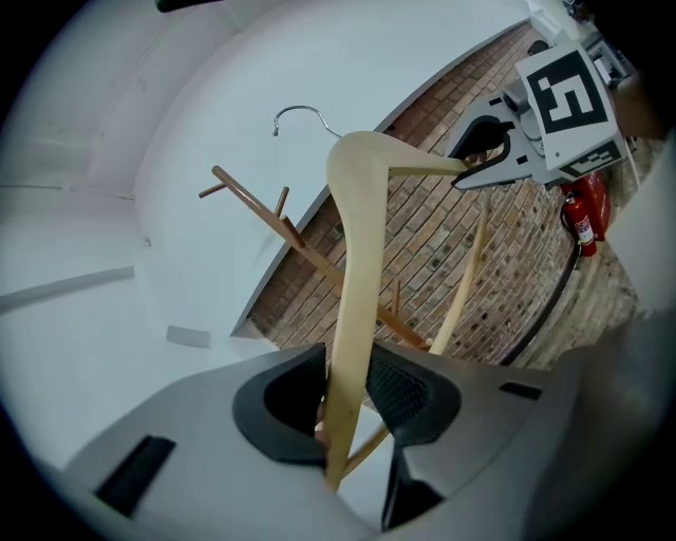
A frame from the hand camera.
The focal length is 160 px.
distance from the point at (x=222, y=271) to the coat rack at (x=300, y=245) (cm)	51.0
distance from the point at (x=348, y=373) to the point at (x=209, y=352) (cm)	89.3
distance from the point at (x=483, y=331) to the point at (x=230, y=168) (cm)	140.7
